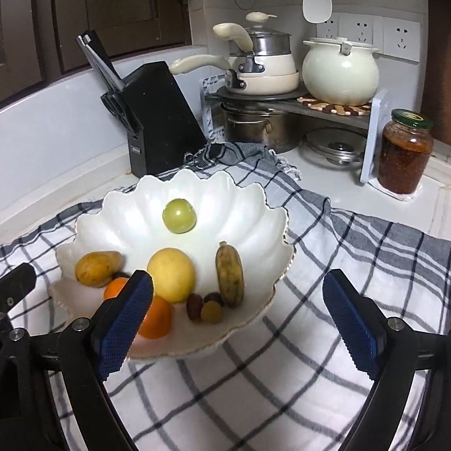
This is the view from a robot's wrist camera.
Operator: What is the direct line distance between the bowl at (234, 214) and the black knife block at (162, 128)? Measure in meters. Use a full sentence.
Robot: The straight-line distance between the bowl at (234, 214) and the black knife block at (162, 128) is 0.239 m.
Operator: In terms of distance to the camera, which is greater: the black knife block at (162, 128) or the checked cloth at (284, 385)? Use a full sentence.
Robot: Ranking the black knife block at (162, 128) and the checked cloth at (284, 385) by depth, the farther comes out as the black knife block.
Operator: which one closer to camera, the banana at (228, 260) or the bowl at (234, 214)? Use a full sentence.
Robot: Of the banana at (228, 260) and the bowl at (234, 214), the camera is closer to the banana.
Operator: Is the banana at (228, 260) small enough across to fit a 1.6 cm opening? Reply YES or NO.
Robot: NO.
